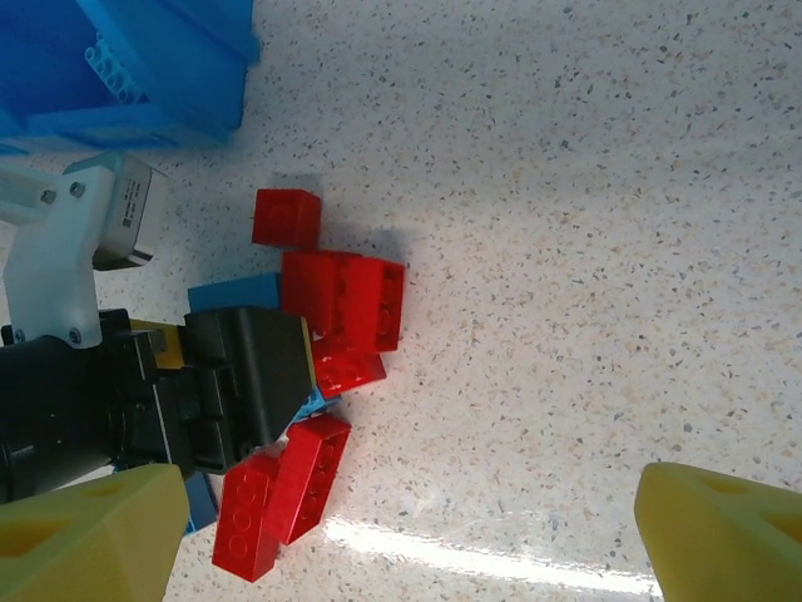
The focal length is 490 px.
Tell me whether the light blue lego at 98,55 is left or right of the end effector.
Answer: left
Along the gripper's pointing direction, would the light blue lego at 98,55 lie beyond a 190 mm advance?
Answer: yes
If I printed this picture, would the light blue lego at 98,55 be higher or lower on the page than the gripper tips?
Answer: higher
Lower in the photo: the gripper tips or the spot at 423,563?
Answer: the spot at 423,563
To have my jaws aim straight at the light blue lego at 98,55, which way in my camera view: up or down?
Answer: up
